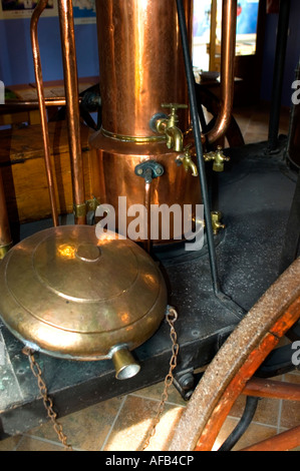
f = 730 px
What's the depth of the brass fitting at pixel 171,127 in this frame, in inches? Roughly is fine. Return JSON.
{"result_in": 78}
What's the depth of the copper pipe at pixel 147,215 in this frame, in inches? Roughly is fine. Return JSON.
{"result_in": 84}
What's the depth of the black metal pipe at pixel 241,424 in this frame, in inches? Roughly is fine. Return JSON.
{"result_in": 74}
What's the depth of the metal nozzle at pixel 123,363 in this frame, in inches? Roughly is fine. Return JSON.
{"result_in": 69}
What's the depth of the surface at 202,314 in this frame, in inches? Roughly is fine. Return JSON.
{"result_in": 80}
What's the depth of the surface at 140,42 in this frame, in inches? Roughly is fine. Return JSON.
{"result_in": 78}
